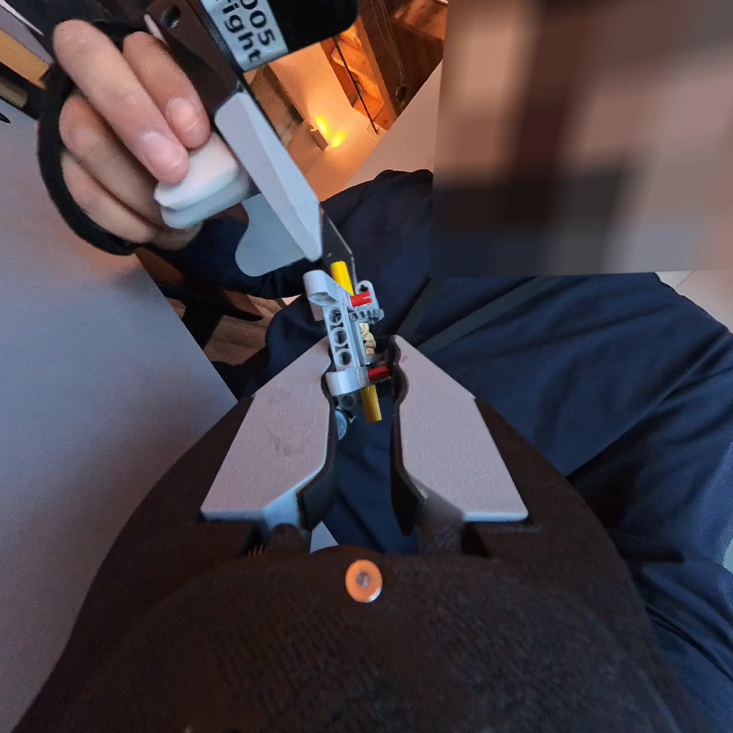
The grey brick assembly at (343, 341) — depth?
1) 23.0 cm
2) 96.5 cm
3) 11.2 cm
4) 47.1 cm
3)
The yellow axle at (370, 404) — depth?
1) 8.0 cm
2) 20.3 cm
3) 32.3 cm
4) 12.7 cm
4)
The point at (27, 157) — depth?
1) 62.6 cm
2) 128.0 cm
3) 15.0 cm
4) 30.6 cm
4)
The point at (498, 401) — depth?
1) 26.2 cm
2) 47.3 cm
1)
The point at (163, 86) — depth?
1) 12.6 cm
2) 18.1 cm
1)
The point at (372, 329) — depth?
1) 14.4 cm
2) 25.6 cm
1)
